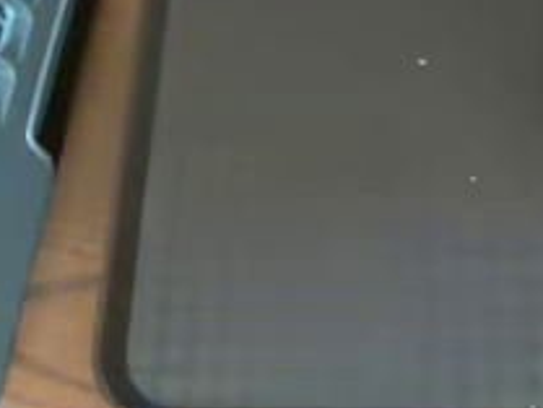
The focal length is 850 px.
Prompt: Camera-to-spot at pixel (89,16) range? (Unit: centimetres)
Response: 58.6 cm.

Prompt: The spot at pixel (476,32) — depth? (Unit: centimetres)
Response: 49.7 cm.

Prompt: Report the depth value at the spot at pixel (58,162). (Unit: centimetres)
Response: 55.2 cm.

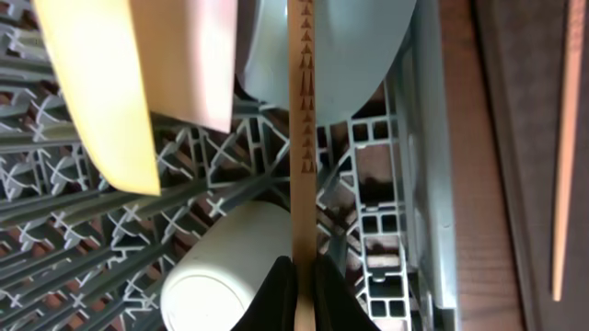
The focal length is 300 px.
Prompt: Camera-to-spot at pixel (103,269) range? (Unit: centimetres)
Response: 27.8 cm.

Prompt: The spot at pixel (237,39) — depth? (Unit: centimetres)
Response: 11.3 cm.

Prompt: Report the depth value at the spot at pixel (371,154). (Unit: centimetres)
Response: 21.6 cm.

